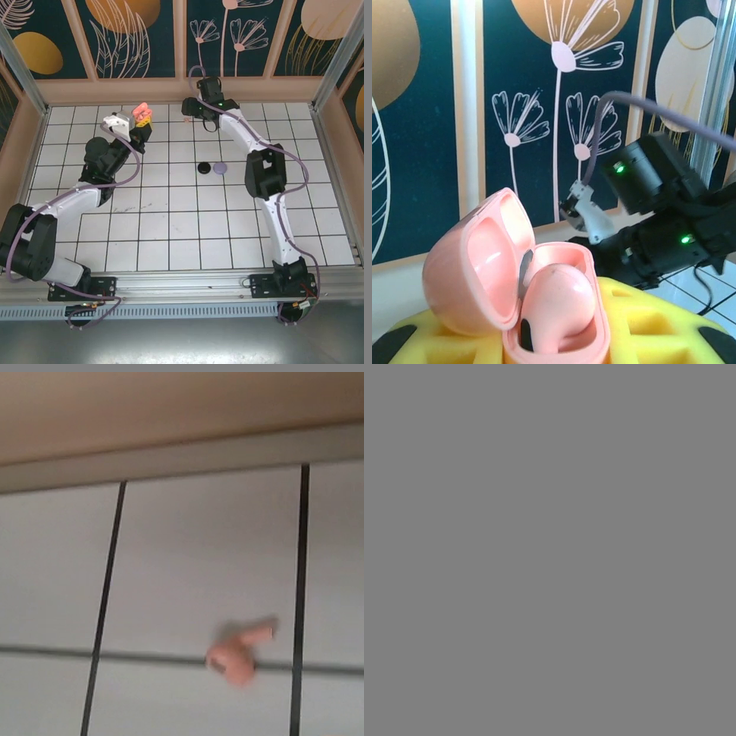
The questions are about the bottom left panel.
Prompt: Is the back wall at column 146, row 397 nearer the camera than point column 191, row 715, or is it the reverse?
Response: Point column 191, row 715.

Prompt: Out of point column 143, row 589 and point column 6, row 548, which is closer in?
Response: Point column 143, row 589.

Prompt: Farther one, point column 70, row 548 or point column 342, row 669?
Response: Point column 70, row 548.

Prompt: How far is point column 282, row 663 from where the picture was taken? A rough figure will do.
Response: 0.20 m.

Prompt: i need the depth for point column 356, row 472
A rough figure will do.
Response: 0.22 m.

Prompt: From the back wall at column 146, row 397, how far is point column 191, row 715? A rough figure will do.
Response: 0.16 m.

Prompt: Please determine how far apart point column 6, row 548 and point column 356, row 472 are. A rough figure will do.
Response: 0.20 m.

